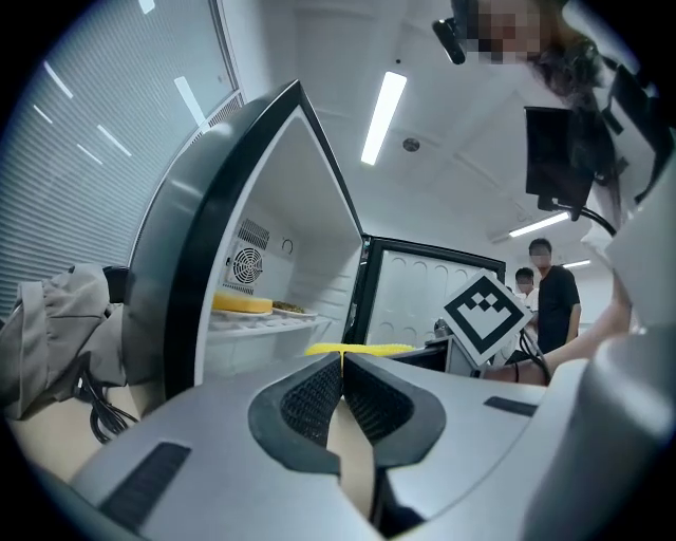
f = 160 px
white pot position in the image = not in frame
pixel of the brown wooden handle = brown wooden handle not found
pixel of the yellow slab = 241,304
